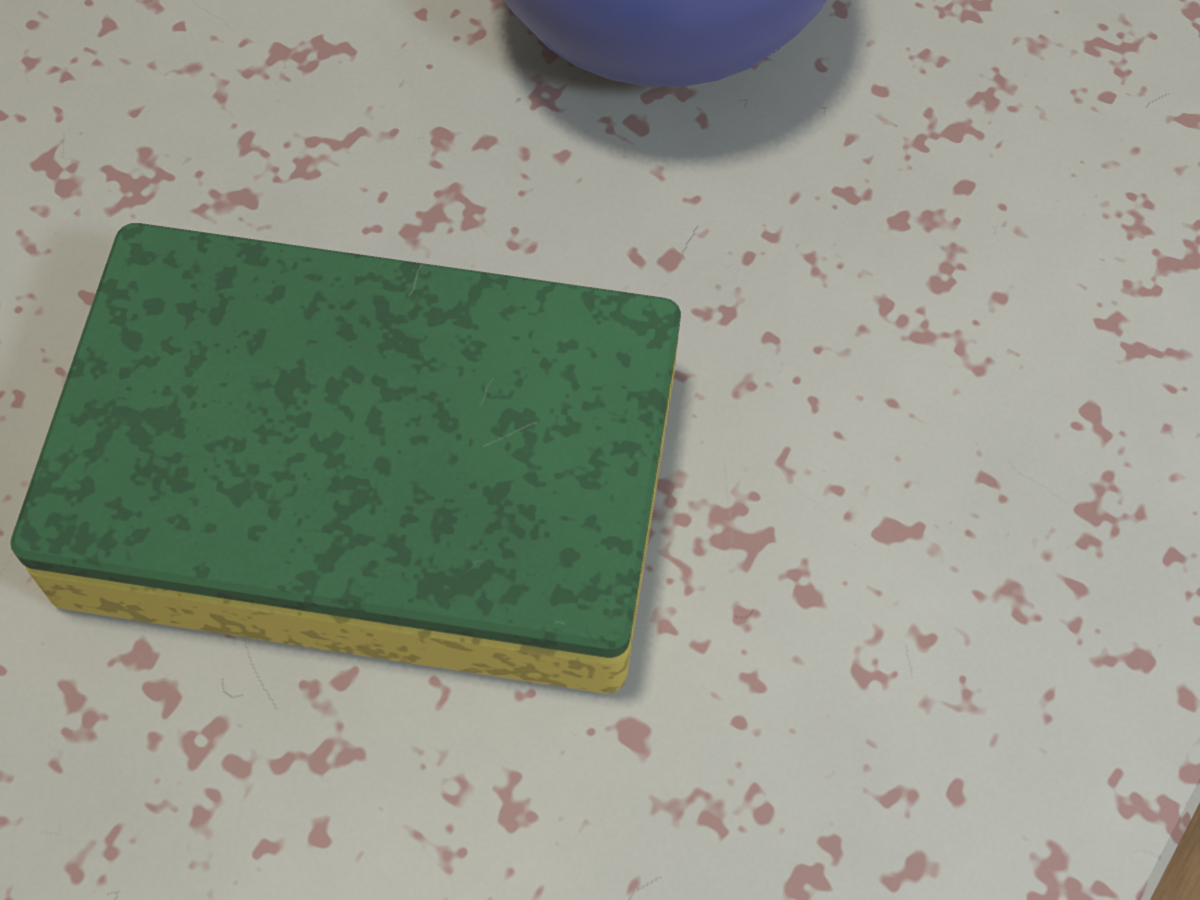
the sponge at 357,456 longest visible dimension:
3.8 inches
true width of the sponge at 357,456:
2.6 inches
